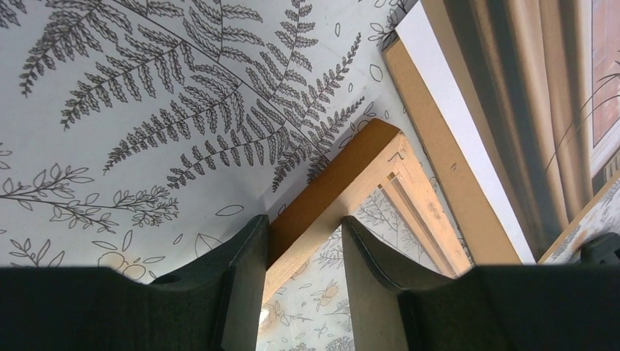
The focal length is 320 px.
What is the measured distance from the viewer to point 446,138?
187 millimetres

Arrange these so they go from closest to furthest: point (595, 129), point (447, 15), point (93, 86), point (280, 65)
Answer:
point (93, 86) < point (280, 65) < point (447, 15) < point (595, 129)

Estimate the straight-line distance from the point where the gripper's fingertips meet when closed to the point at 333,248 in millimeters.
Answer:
44

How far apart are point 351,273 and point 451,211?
0.145 m

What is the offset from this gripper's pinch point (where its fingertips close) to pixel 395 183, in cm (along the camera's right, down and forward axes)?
(4.5, -1.6, 1.1)

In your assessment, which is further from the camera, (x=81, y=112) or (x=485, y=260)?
(x=485, y=260)

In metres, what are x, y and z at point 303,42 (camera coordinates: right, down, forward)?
(-0.003, -0.053, 0.122)

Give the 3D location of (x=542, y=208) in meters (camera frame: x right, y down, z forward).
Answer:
(0.237, 0.030, 0.319)

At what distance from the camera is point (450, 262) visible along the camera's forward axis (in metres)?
0.241

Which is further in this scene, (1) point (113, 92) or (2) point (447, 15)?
(2) point (447, 15)

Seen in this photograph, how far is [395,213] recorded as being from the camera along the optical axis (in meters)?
0.201

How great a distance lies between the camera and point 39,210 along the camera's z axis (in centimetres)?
10.2

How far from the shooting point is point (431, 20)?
145 millimetres

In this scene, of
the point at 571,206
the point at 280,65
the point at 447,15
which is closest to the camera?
the point at 280,65

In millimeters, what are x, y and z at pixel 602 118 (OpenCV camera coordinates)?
(275, -58, 295)

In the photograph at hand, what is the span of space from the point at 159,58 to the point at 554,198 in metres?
0.379

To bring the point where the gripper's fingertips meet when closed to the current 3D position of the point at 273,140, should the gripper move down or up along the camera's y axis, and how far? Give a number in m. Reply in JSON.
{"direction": "up", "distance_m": 0.035}

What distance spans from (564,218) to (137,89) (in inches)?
17.85

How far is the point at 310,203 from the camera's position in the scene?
0.483 ft

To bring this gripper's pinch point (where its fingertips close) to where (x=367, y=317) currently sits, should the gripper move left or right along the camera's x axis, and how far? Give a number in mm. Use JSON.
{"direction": "right", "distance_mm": 18}

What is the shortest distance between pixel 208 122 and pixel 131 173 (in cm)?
3.3

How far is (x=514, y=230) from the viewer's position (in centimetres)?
30.4

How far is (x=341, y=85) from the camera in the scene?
0.459 feet

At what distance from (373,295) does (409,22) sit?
0.120 meters

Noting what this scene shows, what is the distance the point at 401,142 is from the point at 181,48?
3.82 inches

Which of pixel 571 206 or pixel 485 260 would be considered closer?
pixel 485 260

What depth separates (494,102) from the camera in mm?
196
